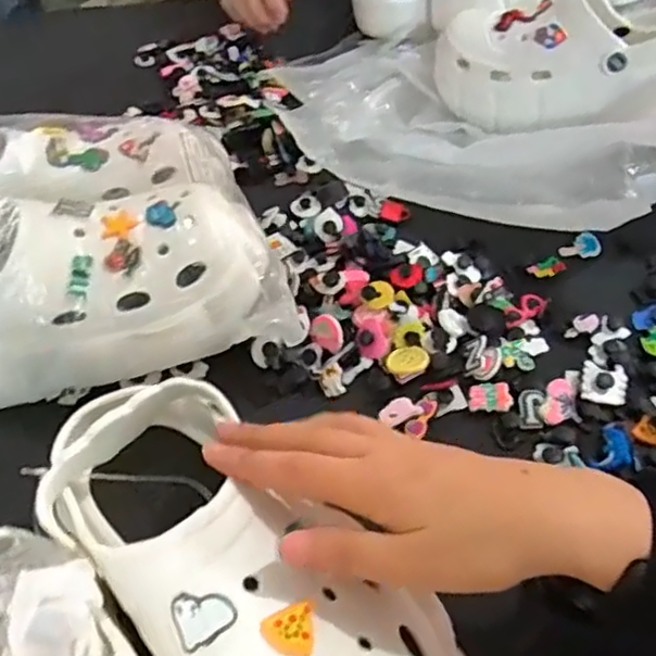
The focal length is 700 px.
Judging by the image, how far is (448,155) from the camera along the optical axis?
24.22 inches

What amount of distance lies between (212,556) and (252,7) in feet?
2.00

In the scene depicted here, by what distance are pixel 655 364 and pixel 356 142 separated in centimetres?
33.1

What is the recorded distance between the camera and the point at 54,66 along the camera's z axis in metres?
0.84

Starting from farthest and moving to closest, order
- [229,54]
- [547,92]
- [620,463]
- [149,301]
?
1. [229,54]
2. [547,92]
3. [149,301]
4. [620,463]

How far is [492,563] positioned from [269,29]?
2.091 ft

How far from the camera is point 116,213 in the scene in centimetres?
47.5

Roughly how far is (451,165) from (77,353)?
0.33 meters

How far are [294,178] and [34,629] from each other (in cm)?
44.5

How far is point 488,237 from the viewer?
560 mm

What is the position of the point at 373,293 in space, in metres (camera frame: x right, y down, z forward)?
(0.033, -0.025, 0.512)

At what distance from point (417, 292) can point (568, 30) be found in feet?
0.90

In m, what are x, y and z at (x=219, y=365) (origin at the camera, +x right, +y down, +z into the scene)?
(-0.077, 0.027, 0.508)

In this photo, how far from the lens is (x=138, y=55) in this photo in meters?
0.81

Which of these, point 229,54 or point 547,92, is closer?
point 547,92

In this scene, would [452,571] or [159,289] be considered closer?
[452,571]

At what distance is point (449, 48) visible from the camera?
0.64 m

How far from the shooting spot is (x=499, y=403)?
454mm

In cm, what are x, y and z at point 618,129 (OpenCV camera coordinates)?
(24.1, -16.4, 57.1)

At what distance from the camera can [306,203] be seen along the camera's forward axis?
2.015 feet

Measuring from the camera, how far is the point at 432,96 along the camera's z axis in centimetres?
68.6

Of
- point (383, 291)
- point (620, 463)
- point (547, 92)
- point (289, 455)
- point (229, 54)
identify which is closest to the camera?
point (289, 455)
